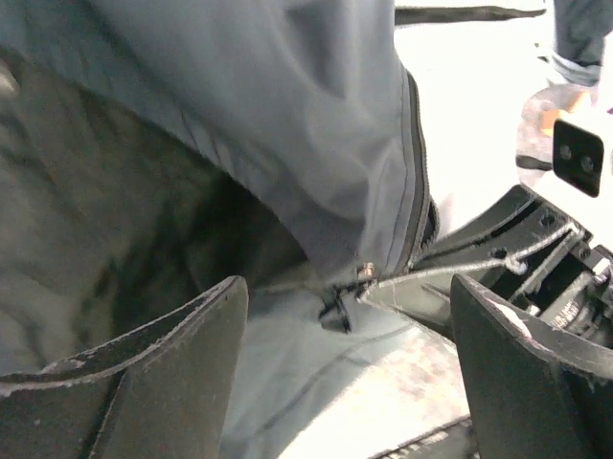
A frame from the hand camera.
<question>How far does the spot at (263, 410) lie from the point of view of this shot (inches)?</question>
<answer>13.4 inches</answer>
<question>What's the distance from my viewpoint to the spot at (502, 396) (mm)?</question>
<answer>92 millimeters</answer>
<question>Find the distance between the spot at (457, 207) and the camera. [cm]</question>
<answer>42.4 centimeters</answer>
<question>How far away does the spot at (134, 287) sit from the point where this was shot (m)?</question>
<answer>0.277 meters</answer>
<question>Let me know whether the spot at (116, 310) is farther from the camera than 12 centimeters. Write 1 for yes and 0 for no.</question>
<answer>1</answer>
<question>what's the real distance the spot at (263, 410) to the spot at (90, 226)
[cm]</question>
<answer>19.5 centimeters</answer>
